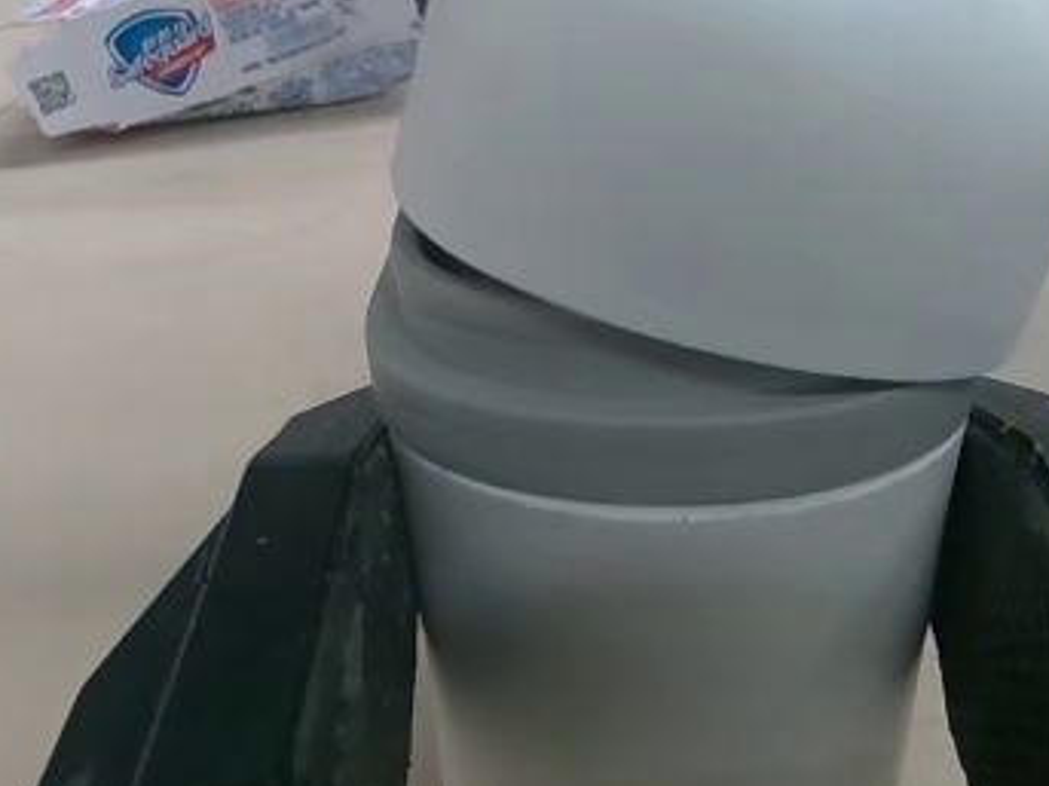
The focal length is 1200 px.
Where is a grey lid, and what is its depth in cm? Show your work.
Position in the image: (527, 399)
Edges: (369, 330), (877, 476)
Apparent span = √((877 − 369)² + (476 − 330)²) = 529 px
True span ≈ 3.4 cm
Distance from the camera = focal length × true span ÷ apparent span = 1200 × 3.4 ÷ 529 = 7.7 cm
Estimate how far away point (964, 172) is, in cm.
6.6
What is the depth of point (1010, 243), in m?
0.070
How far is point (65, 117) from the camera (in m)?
0.332
